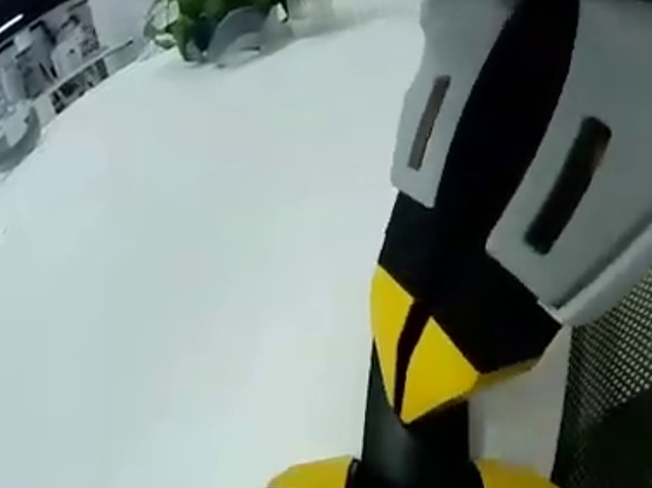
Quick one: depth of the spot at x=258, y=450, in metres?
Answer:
~0.130 m
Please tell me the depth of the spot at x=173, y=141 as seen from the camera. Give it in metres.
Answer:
~0.352 m
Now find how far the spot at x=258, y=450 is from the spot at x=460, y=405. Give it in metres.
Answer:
~0.083 m
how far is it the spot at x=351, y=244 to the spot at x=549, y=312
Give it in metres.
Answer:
~0.139 m
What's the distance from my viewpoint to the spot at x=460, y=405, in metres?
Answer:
~0.117 m
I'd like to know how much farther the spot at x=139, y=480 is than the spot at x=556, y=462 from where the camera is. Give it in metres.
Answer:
~0.026 m
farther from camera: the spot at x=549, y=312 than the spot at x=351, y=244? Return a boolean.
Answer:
false
